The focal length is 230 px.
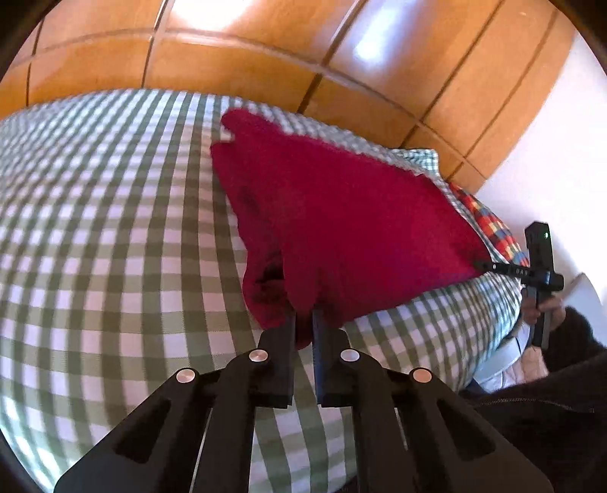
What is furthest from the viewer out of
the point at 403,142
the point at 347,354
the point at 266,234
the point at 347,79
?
the point at 403,142

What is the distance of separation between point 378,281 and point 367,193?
0.12 meters

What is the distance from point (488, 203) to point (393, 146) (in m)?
0.88

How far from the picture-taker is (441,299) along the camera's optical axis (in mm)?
268

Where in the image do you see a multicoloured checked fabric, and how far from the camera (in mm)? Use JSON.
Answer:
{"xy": [489, 224], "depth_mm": 625}

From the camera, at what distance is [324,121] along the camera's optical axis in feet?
1.83

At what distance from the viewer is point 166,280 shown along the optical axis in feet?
0.45

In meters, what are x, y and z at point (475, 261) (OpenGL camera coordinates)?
(0.276, -0.011, -0.304)

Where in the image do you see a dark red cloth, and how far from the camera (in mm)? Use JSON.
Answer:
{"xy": [342, 228], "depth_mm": 207}

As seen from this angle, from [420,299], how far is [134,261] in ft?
0.93

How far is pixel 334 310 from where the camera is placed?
0.15m

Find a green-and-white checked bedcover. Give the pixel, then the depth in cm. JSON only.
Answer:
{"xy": [114, 247], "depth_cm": 13.0}

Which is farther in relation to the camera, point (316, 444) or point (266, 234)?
point (266, 234)

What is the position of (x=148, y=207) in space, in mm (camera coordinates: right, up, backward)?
(-132, 40, -165)

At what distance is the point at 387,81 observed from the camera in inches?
19.13

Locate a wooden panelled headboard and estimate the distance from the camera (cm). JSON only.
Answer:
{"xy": [266, 57], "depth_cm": 37.3}

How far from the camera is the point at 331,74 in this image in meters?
0.45

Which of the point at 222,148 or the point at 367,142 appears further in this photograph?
the point at 367,142

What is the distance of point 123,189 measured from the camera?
0.16m

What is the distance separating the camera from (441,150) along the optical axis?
0.77 metres
